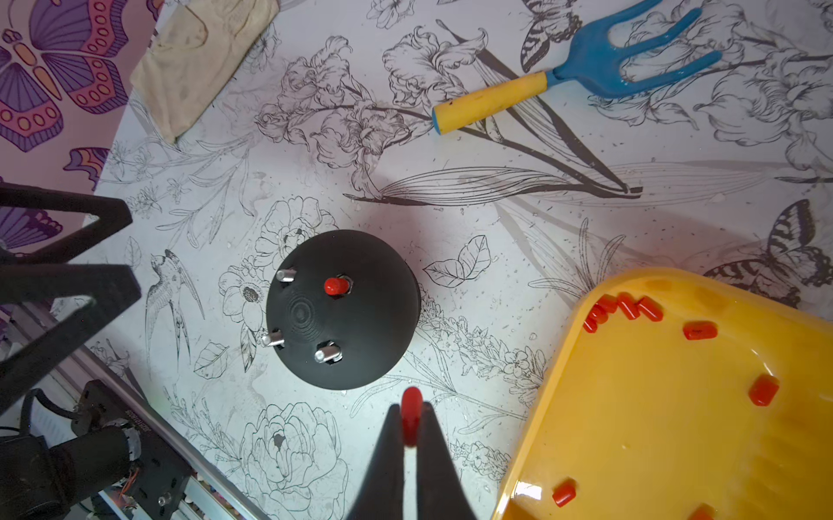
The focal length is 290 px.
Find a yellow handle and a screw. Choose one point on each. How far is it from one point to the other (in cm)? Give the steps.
Yellow handle: pixel (481, 103), depth ≈ 26.5 cm
Screw: pixel (284, 275), depth ≈ 19.2 cm
Gap in the image plane ≈ 20.3 cm
Depth gap = 26.5 − 19.2 = 7.3 cm
Straight-line distance = √(gap in the image plane² + depth gap²) = √(20.3² + 7.3²) = 21.6 cm
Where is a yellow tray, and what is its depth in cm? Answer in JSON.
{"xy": [646, 423], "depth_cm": 22.9}
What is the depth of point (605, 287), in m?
0.189
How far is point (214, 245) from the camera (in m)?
0.362
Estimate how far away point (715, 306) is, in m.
0.203
